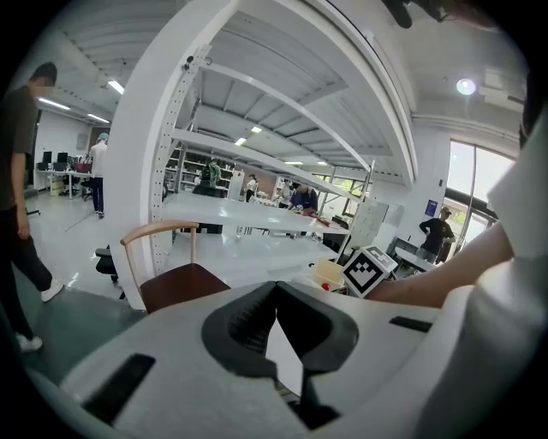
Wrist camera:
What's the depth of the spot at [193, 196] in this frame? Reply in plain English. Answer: Approximately 105.5 centimeters.
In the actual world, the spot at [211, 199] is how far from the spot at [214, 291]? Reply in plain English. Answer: 83.3 centimeters or so.
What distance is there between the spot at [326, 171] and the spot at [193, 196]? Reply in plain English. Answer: Around 590.1 centimeters, point to point.
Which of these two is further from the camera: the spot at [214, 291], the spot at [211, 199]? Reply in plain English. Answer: Probably the spot at [211, 199].
